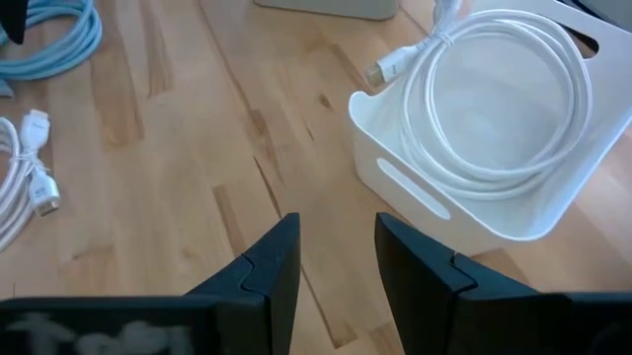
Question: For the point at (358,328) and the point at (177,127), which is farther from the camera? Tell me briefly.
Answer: the point at (177,127)

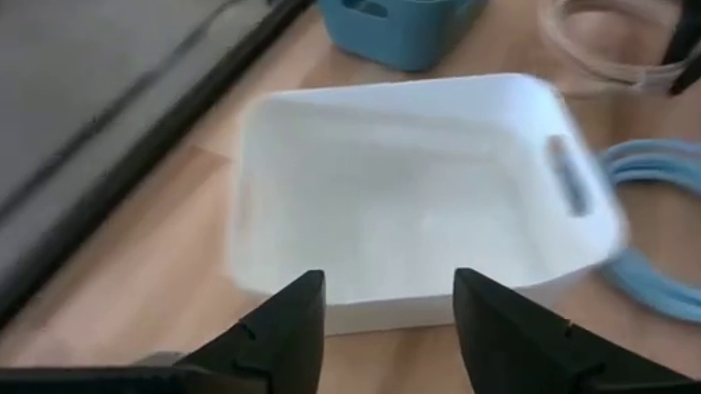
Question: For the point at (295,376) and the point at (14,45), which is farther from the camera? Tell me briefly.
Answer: the point at (14,45)

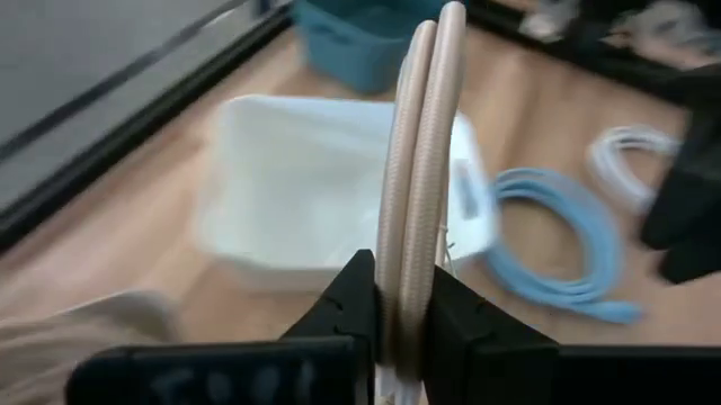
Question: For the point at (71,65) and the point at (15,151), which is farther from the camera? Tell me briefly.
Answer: the point at (71,65)

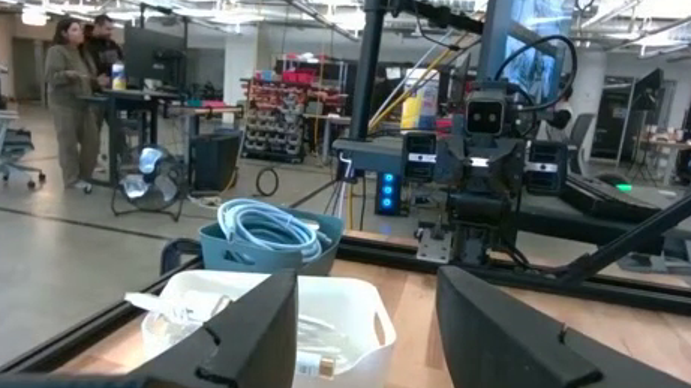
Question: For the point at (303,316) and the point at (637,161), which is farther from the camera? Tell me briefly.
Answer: the point at (637,161)

